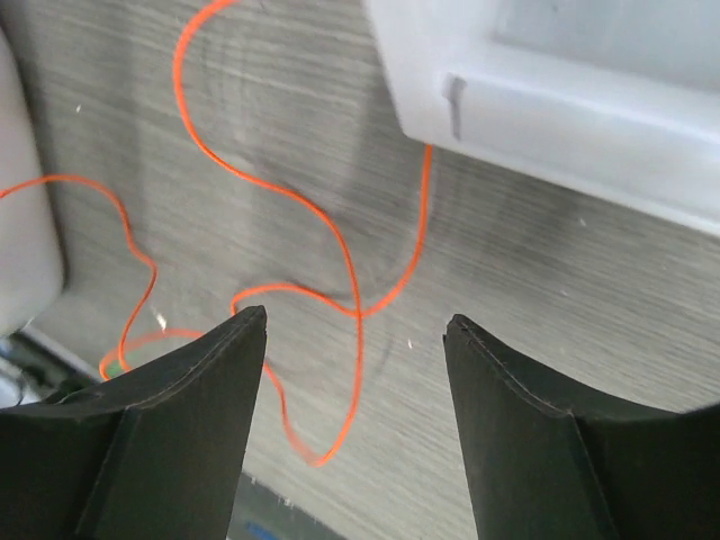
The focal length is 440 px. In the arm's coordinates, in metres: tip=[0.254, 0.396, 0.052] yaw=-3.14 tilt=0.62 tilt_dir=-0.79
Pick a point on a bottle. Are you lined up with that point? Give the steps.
Bottle: at (30, 259)
Where the gripper would land if lowered vertically: (394, 280)
Error right in the image: about -0.223 m
Error up in the image: about -0.028 m (as if seen from straight overhead; perspective puts the point's pixel above the landing spot)
Image right, in the arm's axes = (cos(yaw), sin(yaw)) = (cos(-3.14), sin(-3.14)) = (-1.000, -0.002)
Image up, in the arm's axes = (-sin(yaw), cos(yaw)) = (0.002, -1.000)
Move = error right * image right + error up * image up = -0.223 * (-1.000, -0.002) + (-0.028) * (0.002, -1.000) = (0.223, 0.028) m
Target = tip + move = (0.254, 0.396) + (0.223, 0.028) = (0.477, 0.424) m
Length of the move = sqrt(0.223^2 + 0.028^2) = 0.225 m
Lined up (within 0.02 m)? 0.225 >= 0.02, so no
